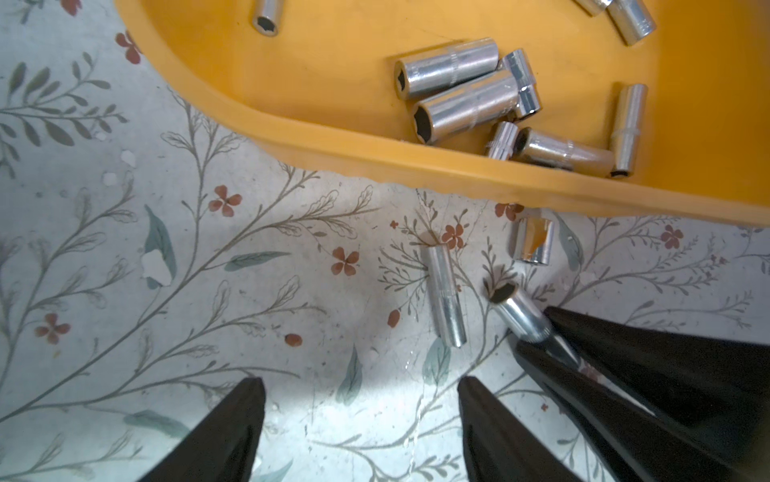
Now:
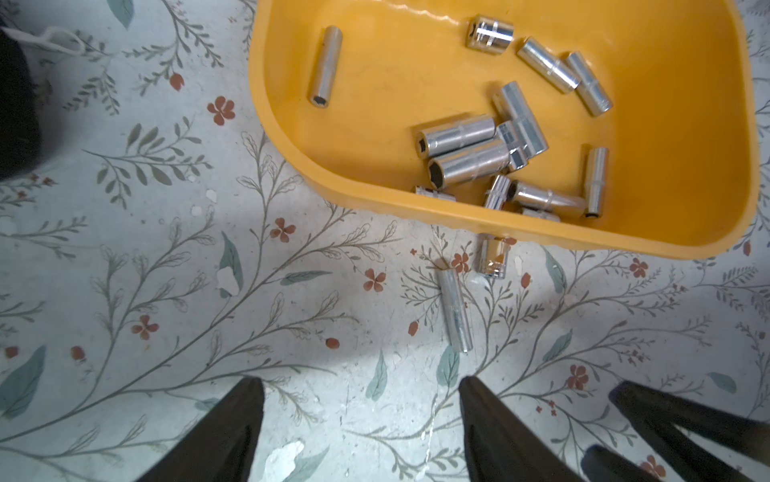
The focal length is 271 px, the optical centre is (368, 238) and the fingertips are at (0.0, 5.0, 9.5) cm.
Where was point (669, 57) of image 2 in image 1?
out of view
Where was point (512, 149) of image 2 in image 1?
[522, 86]
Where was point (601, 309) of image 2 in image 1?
[624, 287]
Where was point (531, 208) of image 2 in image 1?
[545, 164]
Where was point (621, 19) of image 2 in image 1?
out of view
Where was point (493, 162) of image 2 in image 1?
[497, 104]
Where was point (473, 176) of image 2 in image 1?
[471, 123]
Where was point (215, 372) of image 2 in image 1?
[147, 380]
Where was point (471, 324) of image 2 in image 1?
[466, 311]
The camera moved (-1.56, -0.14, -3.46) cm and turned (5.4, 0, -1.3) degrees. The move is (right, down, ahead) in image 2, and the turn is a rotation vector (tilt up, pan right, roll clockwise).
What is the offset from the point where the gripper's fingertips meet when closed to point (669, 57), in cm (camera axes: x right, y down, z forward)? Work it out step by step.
Match in image 1: out of view, so can't triangulate
Estimated depth ~ 17.8 cm
Right of the camera ~ 19.9 cm
Down from the camera ~ -11.2 cm
From the fingertips = (right, down, depth) - fingertips = (19.9, -11.2, 17.8) - (0.0, 5.0, 9.5) = (19.9, -16.2, 8.3) cm
Between the fingers? no
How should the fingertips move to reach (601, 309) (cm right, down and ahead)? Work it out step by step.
Match in image 1: (624, 287)
Lens distortion: small
Corrected for the turn = (624, 287) rotated by (-5.4, 0, 1.3) degrees = (628, 320)
Disparity in x = 628 - 601 = 27 px
Pixels from centre = 628 - 368 = 260 px
Depth = (focal length * move right - pixels from centre * move ahead) / disparity = (271 * (-1.56) - 260 * (-3.46)) / 27 = (-422.76 - (-899.6)) / 27 = 476.84 / 27 = 17.7 cm
Right of the camera ~ 15.4 cm
Down from the camera ~ 4.3 cm
From the fingertips = (right, down, depth) - fingertips = (15.4, 4.3, 17.7) - (0.0, 5.0, 9.5) = (15.4, -0.7, 8.2) cm
Between the fingers? no
